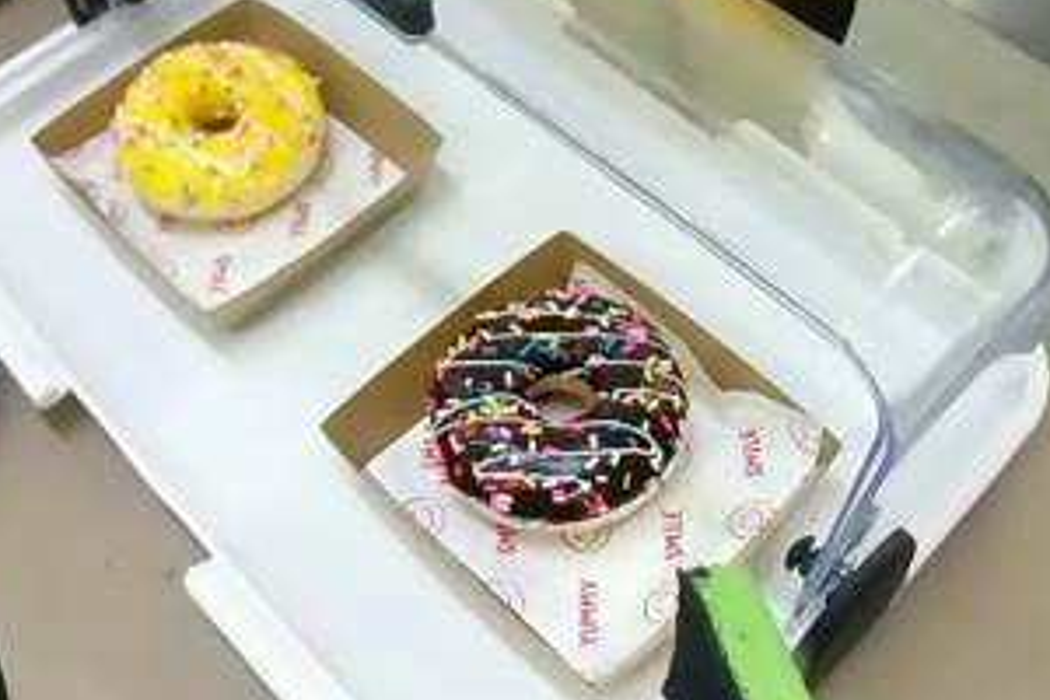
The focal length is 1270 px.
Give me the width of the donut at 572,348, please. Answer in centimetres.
9.3
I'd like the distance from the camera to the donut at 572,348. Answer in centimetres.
45.7
